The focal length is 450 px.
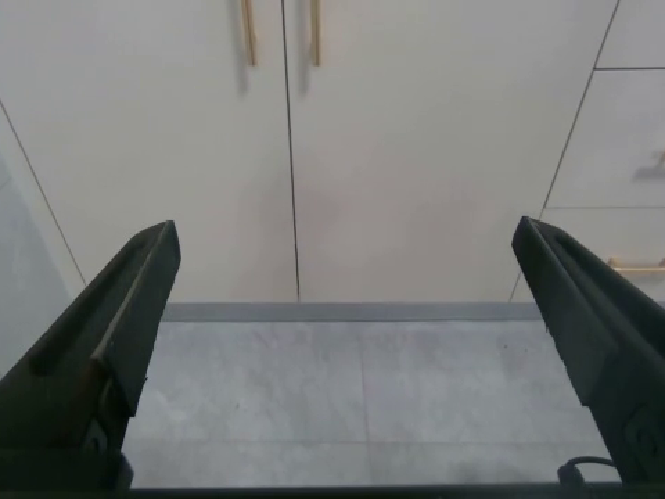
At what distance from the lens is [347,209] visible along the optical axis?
760mm

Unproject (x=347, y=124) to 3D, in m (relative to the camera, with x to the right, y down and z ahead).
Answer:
(0.020, -0.184, 0.660)

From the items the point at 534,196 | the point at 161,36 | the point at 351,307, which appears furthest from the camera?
the point at 351,307

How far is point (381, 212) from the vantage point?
0.767 m

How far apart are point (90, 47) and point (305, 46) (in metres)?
0.280

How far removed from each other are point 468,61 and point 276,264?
1.508 ft

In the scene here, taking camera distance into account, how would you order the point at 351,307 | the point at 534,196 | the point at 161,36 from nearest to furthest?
1. the point at 161,36
2. the point at 534,196
3. the point at 351,307

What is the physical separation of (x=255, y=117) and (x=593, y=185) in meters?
0.556

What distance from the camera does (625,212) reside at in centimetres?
79.5

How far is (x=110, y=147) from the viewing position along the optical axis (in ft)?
2.178

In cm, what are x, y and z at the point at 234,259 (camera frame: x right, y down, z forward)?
(-18.1, 1.9, 82.5)

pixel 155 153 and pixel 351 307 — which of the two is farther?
pixel 351 307

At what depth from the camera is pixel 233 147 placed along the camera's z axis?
67.7 cm

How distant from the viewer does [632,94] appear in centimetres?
65.3

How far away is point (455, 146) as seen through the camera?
69.0cm

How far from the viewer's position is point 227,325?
99.2 cm

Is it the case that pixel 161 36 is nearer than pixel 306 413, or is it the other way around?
pixel 161 36

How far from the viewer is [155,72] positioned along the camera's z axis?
0.597 m

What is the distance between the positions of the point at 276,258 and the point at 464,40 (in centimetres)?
46.3

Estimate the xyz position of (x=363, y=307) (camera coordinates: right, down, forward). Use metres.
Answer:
(0.066, 0.125, 0.986)

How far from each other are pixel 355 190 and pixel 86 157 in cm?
42.0

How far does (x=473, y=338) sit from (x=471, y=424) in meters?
0.204

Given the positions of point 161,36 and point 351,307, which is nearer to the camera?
point 161,36
